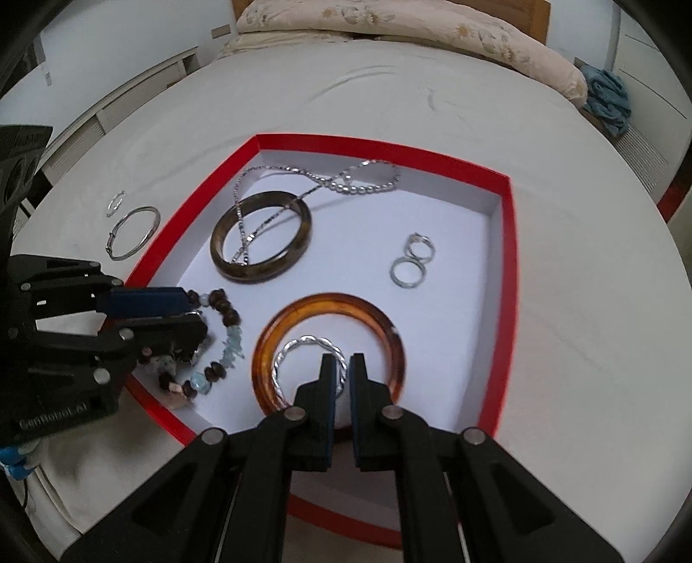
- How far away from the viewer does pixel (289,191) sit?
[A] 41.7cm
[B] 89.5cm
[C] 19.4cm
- C
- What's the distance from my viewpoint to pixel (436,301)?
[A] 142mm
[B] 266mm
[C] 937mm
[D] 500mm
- A
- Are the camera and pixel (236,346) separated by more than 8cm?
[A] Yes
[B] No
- A
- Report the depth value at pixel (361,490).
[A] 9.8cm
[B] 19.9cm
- A
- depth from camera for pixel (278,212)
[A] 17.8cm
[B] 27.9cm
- A
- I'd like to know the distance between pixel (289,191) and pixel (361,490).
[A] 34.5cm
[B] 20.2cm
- B
